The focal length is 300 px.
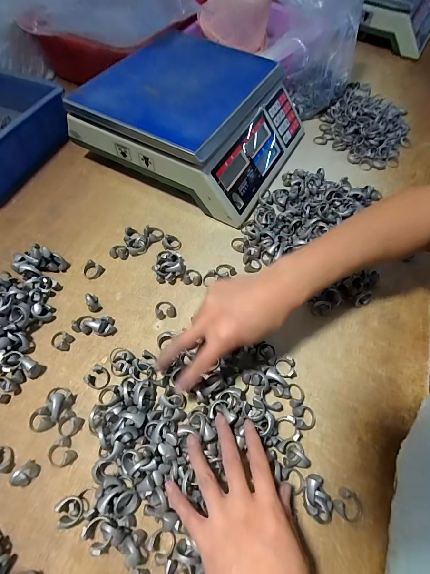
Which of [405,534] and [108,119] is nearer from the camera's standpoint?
[405,534]

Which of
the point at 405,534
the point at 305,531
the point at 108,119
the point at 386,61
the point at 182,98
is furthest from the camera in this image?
the point at 386,61

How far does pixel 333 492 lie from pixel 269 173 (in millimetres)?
435

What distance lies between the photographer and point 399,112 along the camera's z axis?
61.4cm

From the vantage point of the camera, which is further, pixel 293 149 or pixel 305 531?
pixel 293 149

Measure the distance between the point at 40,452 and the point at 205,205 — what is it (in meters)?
0.355

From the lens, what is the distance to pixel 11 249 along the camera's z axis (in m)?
0.405

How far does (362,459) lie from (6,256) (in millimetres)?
491

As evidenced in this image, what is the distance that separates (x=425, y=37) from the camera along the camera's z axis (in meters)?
0.810

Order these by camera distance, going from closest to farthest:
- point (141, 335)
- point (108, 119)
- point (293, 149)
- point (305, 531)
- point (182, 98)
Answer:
point (305, 531), point (141, 335), point (108, 119), point (182, 98), point (293, 149)

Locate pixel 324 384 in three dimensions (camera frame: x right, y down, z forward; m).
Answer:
(0.124, 0.110, 0.336)

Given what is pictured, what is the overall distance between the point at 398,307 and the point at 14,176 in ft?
1.942

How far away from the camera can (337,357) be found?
1.155 feet

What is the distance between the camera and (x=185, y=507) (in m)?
0.244

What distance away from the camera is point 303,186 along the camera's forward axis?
470 millimetres

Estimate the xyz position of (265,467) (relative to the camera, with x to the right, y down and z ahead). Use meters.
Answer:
(0.043, 0.154, 0.254)

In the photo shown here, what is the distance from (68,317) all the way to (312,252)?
29.2 cm

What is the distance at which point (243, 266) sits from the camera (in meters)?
0.411

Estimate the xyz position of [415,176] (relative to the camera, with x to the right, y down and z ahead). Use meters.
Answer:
(0.355, -0.195, 0.525)

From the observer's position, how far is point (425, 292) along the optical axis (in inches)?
15.70

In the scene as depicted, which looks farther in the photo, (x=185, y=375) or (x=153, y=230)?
(x=153, y=230)

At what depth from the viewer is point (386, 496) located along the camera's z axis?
28.0cm

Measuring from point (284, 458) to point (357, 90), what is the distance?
72.5cm
